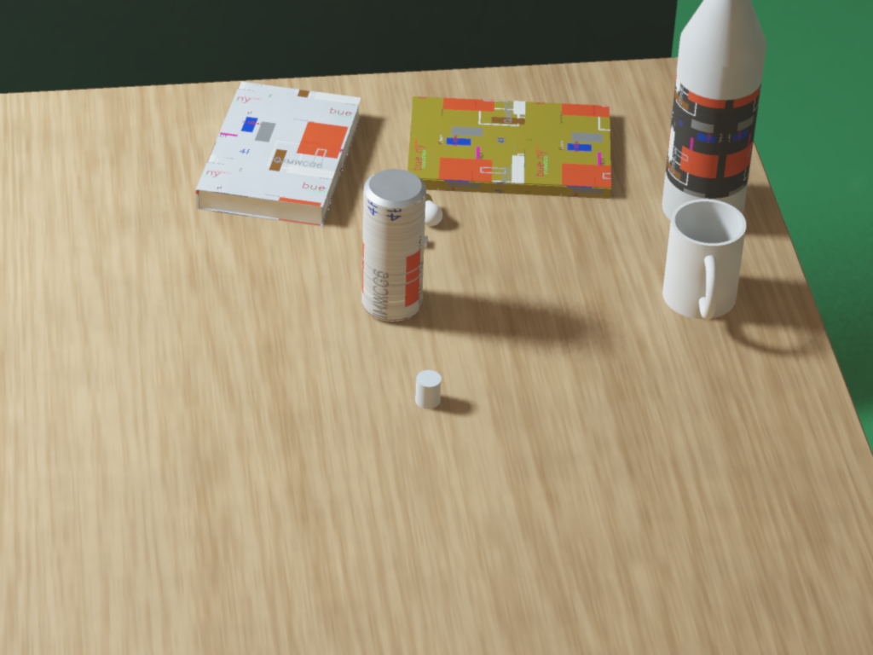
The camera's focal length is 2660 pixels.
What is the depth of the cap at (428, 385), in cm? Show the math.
Real span ≈ 3.2 cm
Edge pixels: (428, 370), (428, 408)
Span in pixels = 408 - 370 = 38 px
Distance from the camera = focal length · real span / span in pixels = 2660 · 3.2 / 38 = 224.0 cm
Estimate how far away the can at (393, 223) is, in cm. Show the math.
Real span ≈ 13.9 cm
Edge pixels: (392, 321), (395, 169)
Span in pixels = √((395 - 392)² + (321 - 169)²) = 152 px
Distance from the camera = focal length · real span / span in pixels = 2660 · 13.9 / 152 = 243.2 cm
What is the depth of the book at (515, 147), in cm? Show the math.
Real span ≈ 18.9 cm
Edge pixels: (409, 142), (609, 152)
Span in pixels = √((609 - 409)² + (152 - 142)²) = 200 px
Distance from the camera = focal length · real span / span in pixels = 2660 · 18.9 / 200 = 251.4 cm
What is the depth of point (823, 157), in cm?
380.7
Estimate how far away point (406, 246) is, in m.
2.273
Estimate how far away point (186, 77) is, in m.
2.862
